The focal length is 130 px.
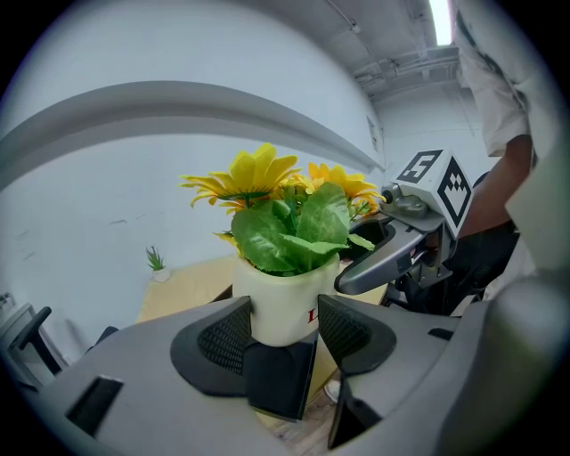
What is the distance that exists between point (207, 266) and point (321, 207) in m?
0.572

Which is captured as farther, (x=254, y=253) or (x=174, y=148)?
(x=174, y=148)

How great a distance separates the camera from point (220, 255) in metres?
0.617

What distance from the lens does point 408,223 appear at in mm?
113

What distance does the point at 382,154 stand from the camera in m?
2.002

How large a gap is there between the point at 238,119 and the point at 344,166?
3.828ft

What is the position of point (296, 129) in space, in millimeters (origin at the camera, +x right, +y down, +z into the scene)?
(78, -723, 840)

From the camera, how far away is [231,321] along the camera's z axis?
0.068 meters

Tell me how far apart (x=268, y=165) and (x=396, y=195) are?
0.154 meters

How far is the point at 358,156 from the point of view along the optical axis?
4.789 feet

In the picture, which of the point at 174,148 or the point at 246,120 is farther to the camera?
the point at 246,120

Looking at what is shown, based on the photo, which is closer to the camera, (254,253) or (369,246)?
(254,253)

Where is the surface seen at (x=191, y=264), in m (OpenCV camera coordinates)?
(-0.429, 0.159, 0.529)

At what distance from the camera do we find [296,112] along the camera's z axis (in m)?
0.644

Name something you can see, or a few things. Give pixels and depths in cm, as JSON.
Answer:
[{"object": "cream pot", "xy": [283, 304], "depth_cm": 8.8}]

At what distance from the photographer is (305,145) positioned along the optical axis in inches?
36.27

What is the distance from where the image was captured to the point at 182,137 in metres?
0.441

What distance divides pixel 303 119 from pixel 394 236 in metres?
0.938
